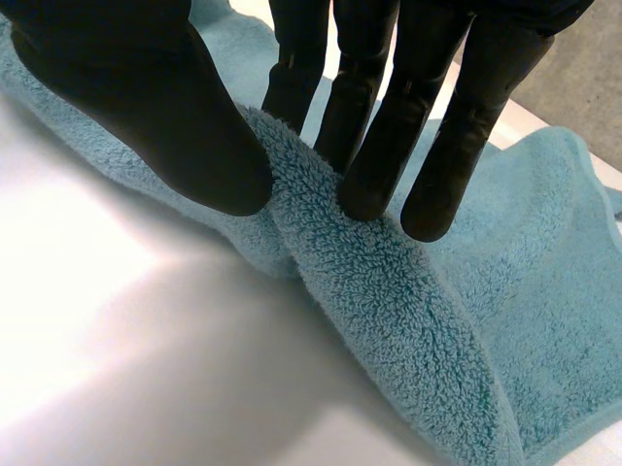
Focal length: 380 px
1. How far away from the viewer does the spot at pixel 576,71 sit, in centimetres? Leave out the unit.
57.8
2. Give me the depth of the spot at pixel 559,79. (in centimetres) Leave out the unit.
59.6
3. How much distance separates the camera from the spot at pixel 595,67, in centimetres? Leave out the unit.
56.2
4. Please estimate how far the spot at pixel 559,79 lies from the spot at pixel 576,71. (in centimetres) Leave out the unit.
2.4
